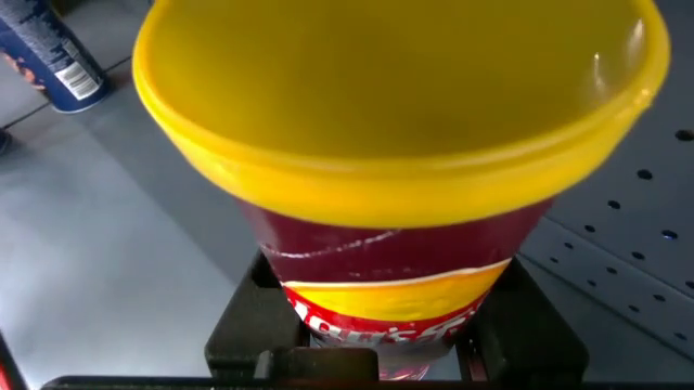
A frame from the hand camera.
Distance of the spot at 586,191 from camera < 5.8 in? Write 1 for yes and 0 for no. 0
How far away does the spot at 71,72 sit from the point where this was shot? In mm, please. 367 mm.
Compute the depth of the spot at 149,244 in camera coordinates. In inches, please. 11.7 in.
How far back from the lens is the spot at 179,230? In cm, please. 30.2 cm.
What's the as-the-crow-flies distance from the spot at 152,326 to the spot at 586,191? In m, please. 0.292 m.
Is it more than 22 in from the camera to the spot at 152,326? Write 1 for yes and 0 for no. 0
